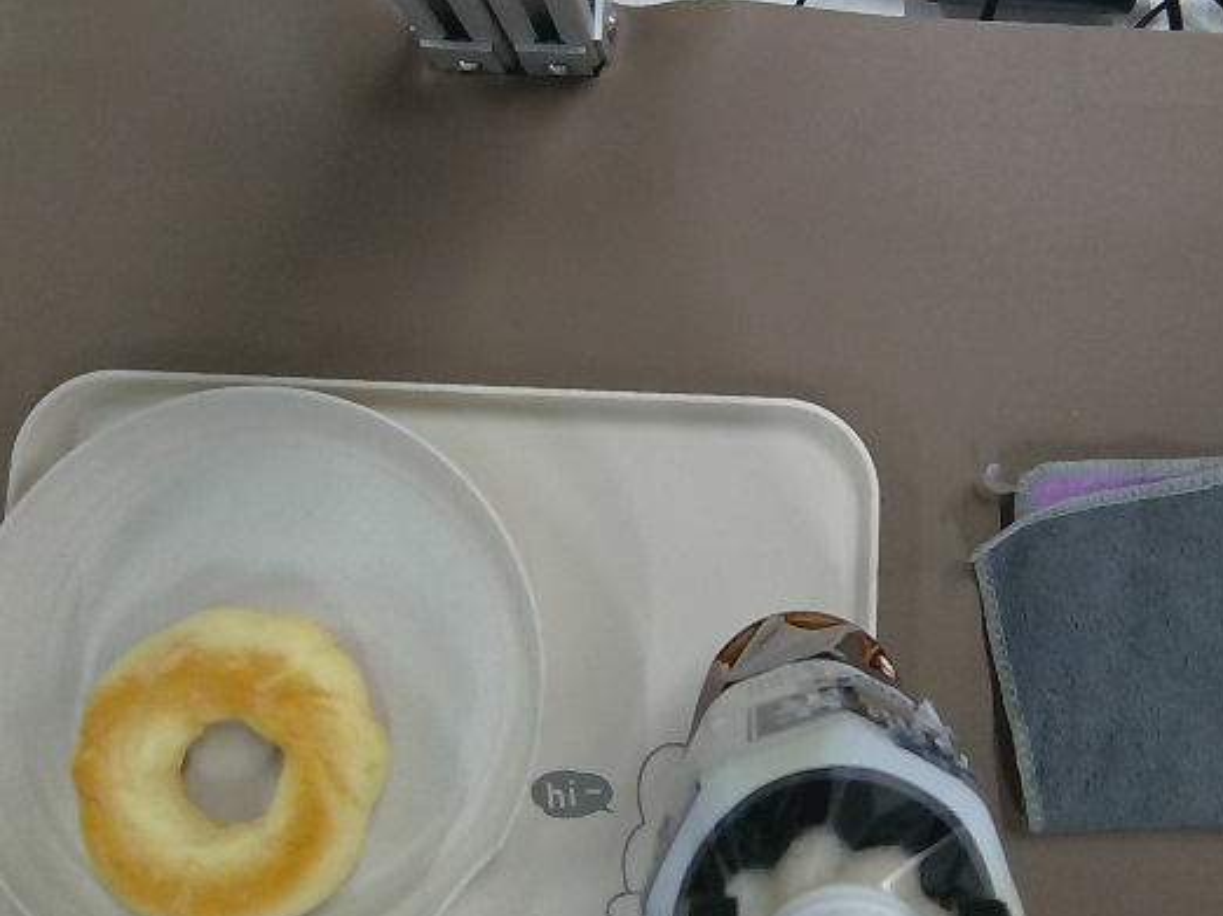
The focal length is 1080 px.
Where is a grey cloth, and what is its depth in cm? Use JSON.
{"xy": [1174, 603], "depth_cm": 37.9}
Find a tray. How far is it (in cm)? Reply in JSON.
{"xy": [668, 521], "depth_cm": 38.9}
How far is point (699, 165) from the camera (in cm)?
40.5
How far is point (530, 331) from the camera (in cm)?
39.7
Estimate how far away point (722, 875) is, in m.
0.178
